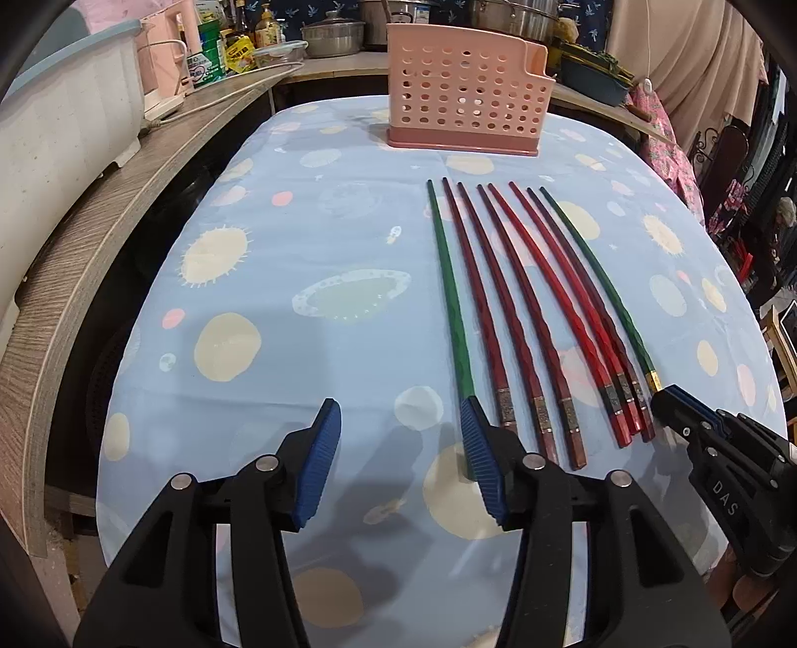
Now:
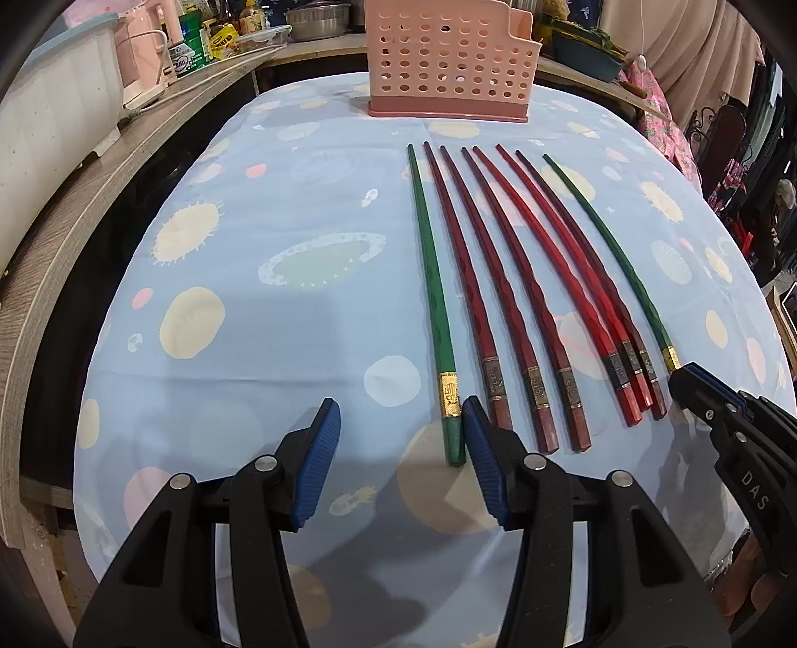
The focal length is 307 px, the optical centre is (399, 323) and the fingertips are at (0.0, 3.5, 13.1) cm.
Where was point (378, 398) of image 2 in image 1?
[406, 423]
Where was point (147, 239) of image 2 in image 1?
[172, 258]
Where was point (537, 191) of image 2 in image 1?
[546, 230]
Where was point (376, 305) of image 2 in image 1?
[404, 340]
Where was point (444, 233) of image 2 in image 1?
[463, 272]
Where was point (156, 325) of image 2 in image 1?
[189, 346]
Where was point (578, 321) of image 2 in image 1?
[579, 356]
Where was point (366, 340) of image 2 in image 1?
[394, 372]
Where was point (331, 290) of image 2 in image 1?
[362, 325]
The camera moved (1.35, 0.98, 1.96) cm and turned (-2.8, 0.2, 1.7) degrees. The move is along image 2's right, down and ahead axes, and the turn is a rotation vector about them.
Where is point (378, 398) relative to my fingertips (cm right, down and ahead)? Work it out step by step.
In image 1: (406, 423)
Lens distortion: small
With the camera's turn undone = (406, 423) rotated by (2.8, -0.2, -1.7) degrees = (408, 406)
Shift in x = 408 - 378 = 30 px
Pixels from centre = 408 - 399 = 9 px
Depth = (focal length × move right - pixels from centre × move ahead) / shift = (307 × 1.35 - 9 × 1.96) / 30 = (414.45 - 17.64) / 30 = 396.81 / 30 = 13.2 cm
Right of the camera = (x - centre x) × depth / focal length = (378 - 399) × 13.2 / 307 = -0.9 cm
Down from the camera = (y - centre y) × depth / focal length = (398 - 323) × 13.2 / 307 = 3.2 cm
Offset = (right, down, depth) - fingertips = (-0.9, 3.2, 13.2) - (0.0, 3.5, 13.1) = (-0.9, -0.3, 0.1) cm
Between the fingers? yes
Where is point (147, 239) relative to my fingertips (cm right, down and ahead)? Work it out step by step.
In image 1: (172, 258)
Lens distortion: too large to triangulate
Estimated depth ≈ 18.6 cm
Right of the camera ≈ -21.4 cm
Down from the camera ≈ -7.1 cm
Offset = (right, down, depth) - fingertips = (-21.4, -7.1, 18.6) - (0.0, 3.5, 13.1) = (-21.4, -10.6, 5.5) cm
Between the fingers? no
